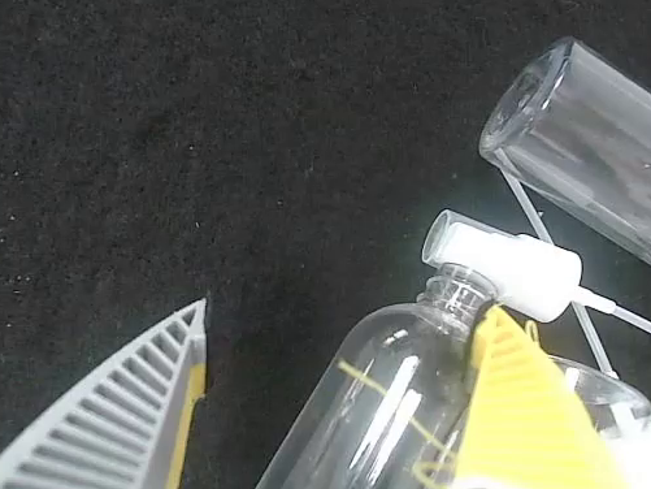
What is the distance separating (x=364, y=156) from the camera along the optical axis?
0.636 feet

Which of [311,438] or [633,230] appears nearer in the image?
[311,438]

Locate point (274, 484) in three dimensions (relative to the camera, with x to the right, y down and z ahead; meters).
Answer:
(-0.012, 0.055, 0.136)

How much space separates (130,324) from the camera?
166 millimetres

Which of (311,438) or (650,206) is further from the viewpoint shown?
(650,206)

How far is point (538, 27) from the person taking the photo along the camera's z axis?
0.723ft

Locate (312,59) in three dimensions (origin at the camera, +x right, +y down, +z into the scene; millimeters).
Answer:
(-4, -62, 198)

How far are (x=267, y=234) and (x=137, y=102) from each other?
0.192 ft

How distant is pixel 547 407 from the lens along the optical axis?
0.360 feet

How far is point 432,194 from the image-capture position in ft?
0.64

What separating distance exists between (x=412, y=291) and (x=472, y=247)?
0.03m

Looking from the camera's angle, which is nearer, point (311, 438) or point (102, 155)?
point (311, 438)

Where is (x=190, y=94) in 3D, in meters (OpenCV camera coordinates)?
(-0.043, -0.048, 0.185)

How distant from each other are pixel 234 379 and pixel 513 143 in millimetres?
106

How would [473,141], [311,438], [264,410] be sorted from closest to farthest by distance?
[311,438]
[264,410]
[473,141]

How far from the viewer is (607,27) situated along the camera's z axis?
0.745ft

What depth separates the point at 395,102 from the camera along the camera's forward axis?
201 mm

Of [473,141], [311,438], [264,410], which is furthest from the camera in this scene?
[473,141]

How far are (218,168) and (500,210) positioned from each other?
0.306ft

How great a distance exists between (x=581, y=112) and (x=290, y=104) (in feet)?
0.28

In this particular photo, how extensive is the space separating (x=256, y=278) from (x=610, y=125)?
10.8cm

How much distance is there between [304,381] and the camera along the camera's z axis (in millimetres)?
173

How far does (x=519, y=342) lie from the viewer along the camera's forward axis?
13.2 cm
